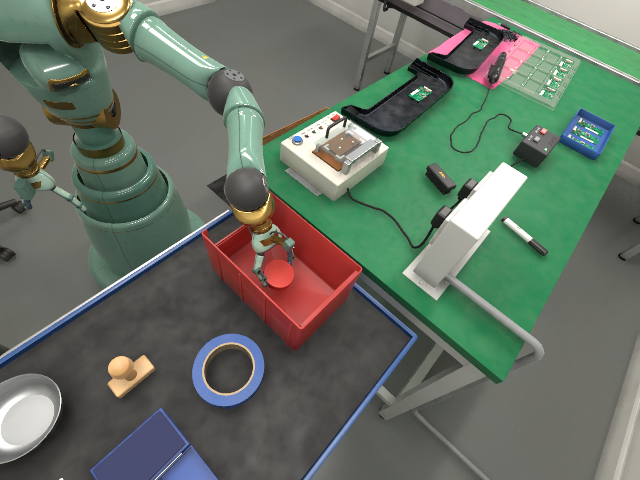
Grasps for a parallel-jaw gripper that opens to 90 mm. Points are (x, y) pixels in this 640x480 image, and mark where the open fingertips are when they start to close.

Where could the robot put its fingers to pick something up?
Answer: [[188, 388], [214, 377]]

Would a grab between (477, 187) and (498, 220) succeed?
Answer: Yes

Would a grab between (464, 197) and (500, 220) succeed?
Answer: Yes

